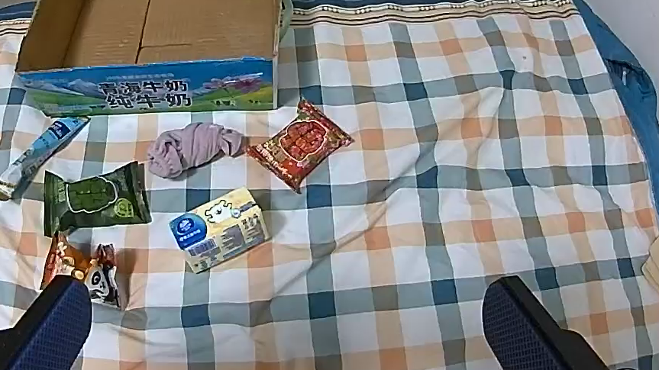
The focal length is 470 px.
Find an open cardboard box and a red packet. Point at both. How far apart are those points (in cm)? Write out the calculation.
Open cardboard box: at (152, 22), depth ≈ 71.7 cm
Red packet: at (300, 145), depth ≈ 59.8 cm
Gap across the image ≈ 30.2 cm
Depth gap = 71.7 − 59.8 = 11.9 cm
Distance = √(gap across the image² + depth gap²) = √(30.2² + 11.9²) = 32.5 cm
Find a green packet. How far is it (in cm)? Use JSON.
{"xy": [97, 197], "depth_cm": 56.4}
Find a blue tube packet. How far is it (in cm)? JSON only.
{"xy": [39, 157], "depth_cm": 59.3}
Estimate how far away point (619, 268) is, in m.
0.405
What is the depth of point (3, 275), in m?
0.513
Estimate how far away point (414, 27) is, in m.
0.699
